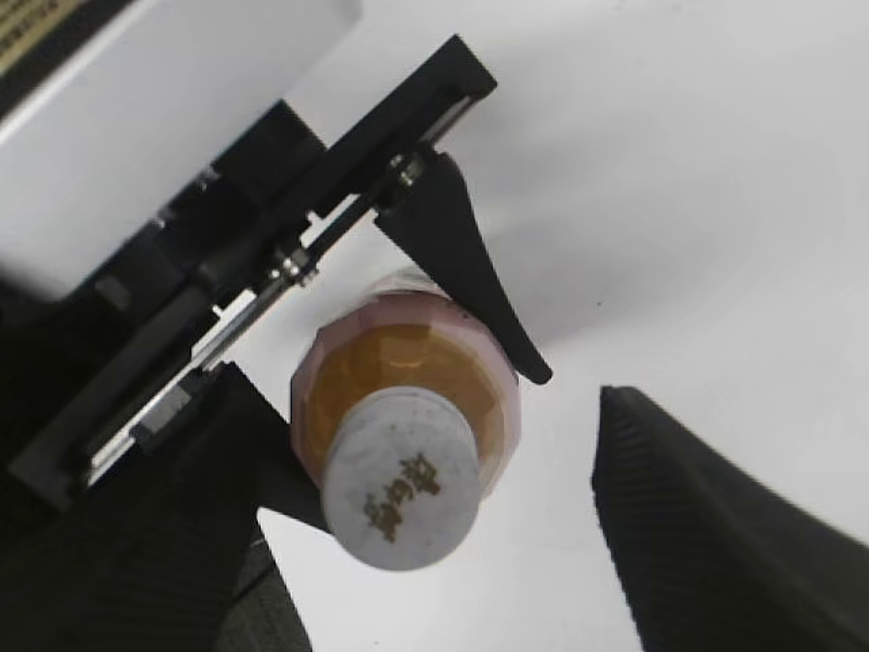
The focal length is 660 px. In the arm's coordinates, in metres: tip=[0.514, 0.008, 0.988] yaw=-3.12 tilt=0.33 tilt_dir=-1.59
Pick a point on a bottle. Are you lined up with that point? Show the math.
Bottle: at (395, 367)
Spot straight below the gripper: (431, 439)
Gap right in the picture ≈ -0.007 m
Gap up in the picture ≈ 0.006 m
Picture right, in the arm's axes = (cos(yaw), sin(yaw)) = (cos(-3.12), sin(-3.12)) = (-1.000, -0.022)
Picture up, in the arm's axes = (-sin(yaw), cos(yaw)) = (0.022, -1.000)
Move = gap right × picture right + gap up × picture up = -0.007 × (-1.000, -0.022) + 0.006 × (0.022, -1.000) = (0.007, -0.006) m
Target = tip + move = (0.514, 0.008) + (0.007, -0.006) = (0.521, 0.002) m
Distance to move = √(0.007² + (-0.006)²) = 0.009 m
Lined up (within 0.02 m)? 0.009 < 0.02, so yes
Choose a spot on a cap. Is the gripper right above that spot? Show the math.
Cap: at (403, 476)
Spot straight below the gripper: (431, 439)
Gap right in the picture ≈ -0.005 m
Gap up in the picture ≈ -0.006 m
Picture right, in the arm's axes = (cos(yaw), sin(yaw)) = (cos(-3.12), sin(-3.12)) = (-1.000, -0.022)
Picture up, in the arm's axes = (-sin(yaw), cos(yaw)) = (0.022, -1.000)
Move = gap right × picture right + gap up × picture up = -0.005 × (-1.000, -0.022) + (-0.006) × (0.022, -1.000) = (0.005, 0.006) m
Target = tip + move = (0.514, 0.008) + (0.005, 0.006) = (0.519, 0.014) m
Distance to move = √(0.005² + 0.006²) = 0.008 m
Lined up (within 0.02 m)? 0.008 < 0.02, so yes
